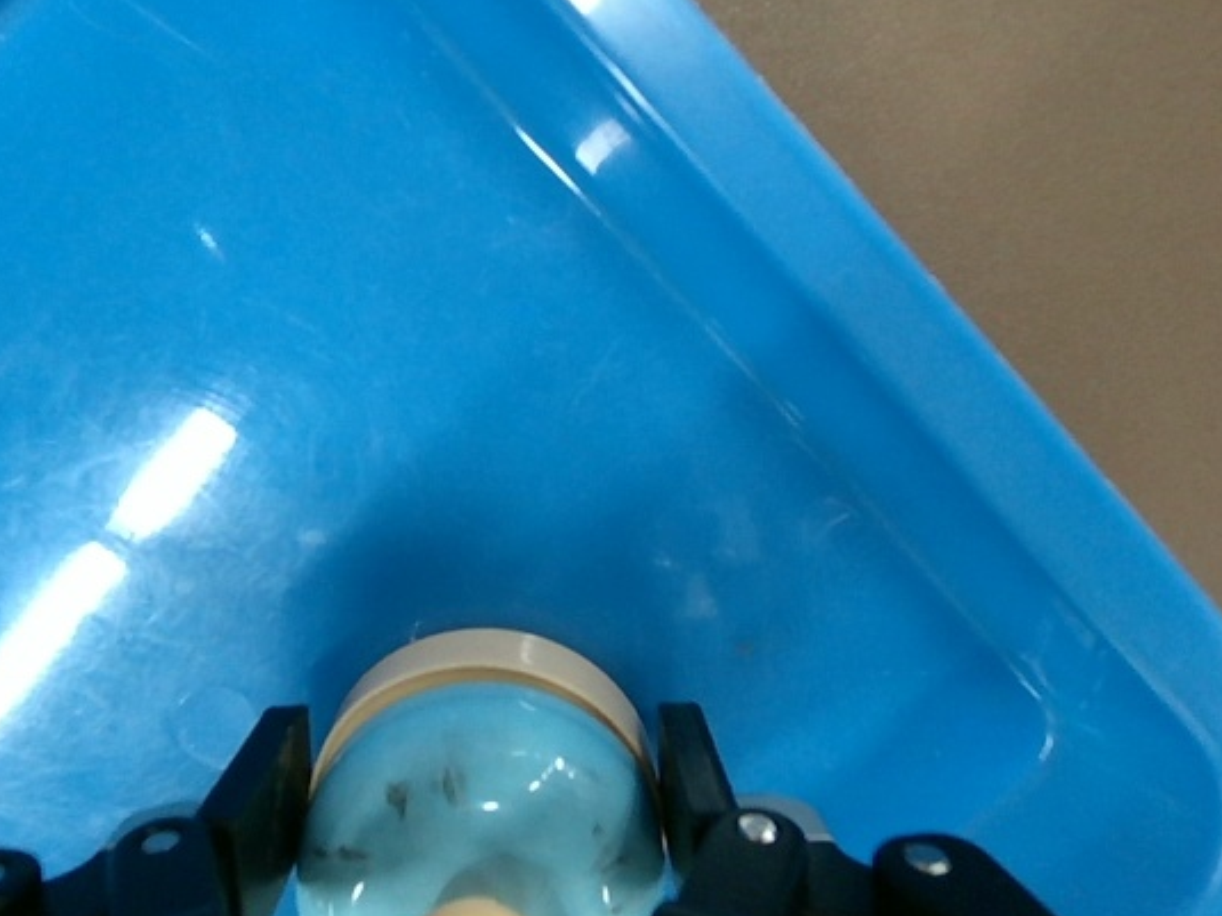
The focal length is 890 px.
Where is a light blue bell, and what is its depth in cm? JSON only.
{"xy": [485, 816], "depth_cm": 12.7}
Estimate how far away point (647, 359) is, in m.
0.15
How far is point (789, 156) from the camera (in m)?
0.12
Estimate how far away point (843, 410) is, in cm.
13.5
